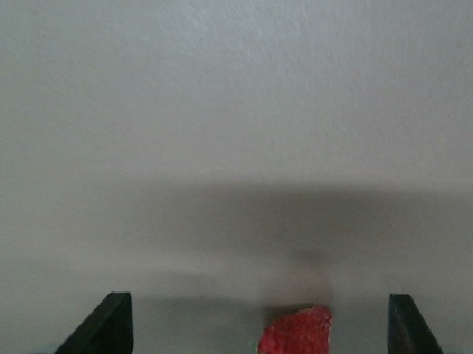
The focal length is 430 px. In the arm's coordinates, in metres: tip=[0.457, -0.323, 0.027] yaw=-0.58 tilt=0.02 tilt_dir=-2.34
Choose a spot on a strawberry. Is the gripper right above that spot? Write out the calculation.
Strawberry: at (296, 346)
Spot straight below the gripper: (266, 270)
Error right in the picture ≈ 0.014 m
Error up in the picture ≈ -0.021 m
Picture right, in the arm's axes = (cos(yaw), sin(yaw)) = (cos(-0.58), sin(-0.58)) = (0.836, -0.548)
Picture up, in the arm's axes = (-sin(yaw), cos(yaw)) = (0.548, 0.836)
Move = error right · picture right + error up · picture up = 0.014 · (0.836, -0.548) + (-0.021) · (0.548, 0.836) = (0.000, -0.025) m
New position = tip + move = (0.457, -0.323) + (0.000, -0.025) = (0.457, -0.348) m
Distance to move = √(0.000² + (-0.025)²) = 0.025 m
Lined up (within 0.02 m)? 0.025 ≥ 0.02, so no
